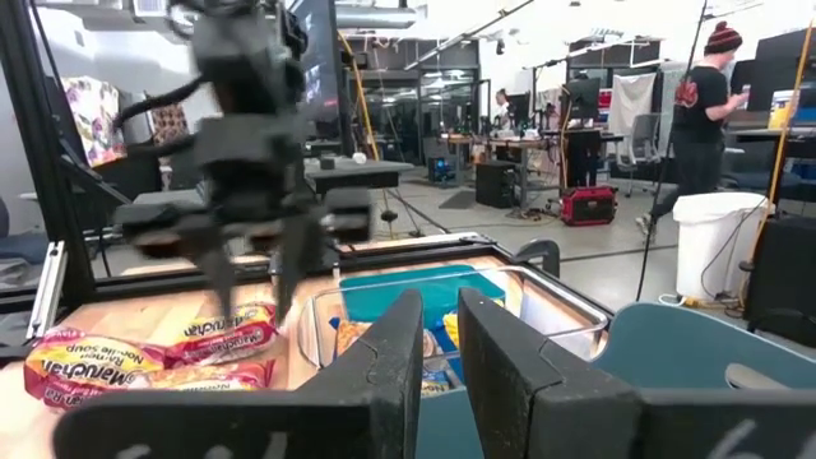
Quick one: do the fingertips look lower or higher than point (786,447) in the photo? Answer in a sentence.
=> In the photo, the fingertips appear higher than point (786,447).
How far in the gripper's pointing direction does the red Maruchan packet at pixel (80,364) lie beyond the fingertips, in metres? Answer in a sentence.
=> Projected onto the approach axis, the distance from the fingertips to the red Maruchan packet at pixel (80,364) comes to 0.216 m.
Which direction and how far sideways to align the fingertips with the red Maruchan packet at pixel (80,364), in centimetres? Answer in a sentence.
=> With respect to the gripper tips, the lateral displacement of the red Maruchan packet at pixel (80,364) is 31.3 cm left.
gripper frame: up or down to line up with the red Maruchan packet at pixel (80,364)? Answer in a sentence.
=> For pointing at the red Maruchan packet at pixel (80,364), the required vertical shift in gripper coordinates is down.
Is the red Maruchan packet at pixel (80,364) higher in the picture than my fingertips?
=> No.
